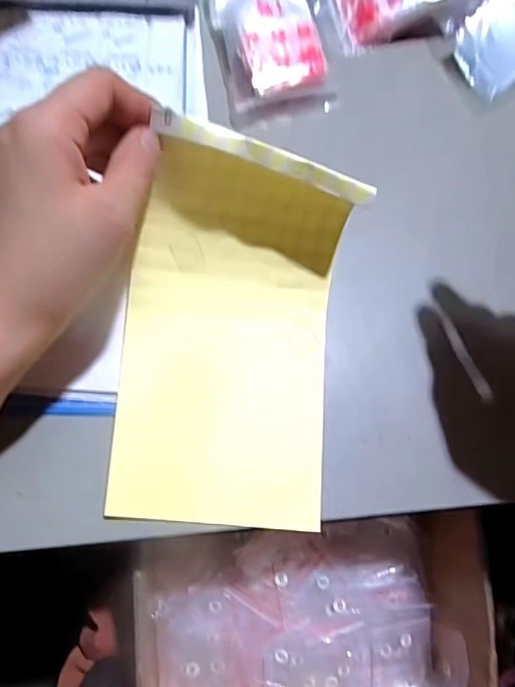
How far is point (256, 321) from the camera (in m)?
0.230
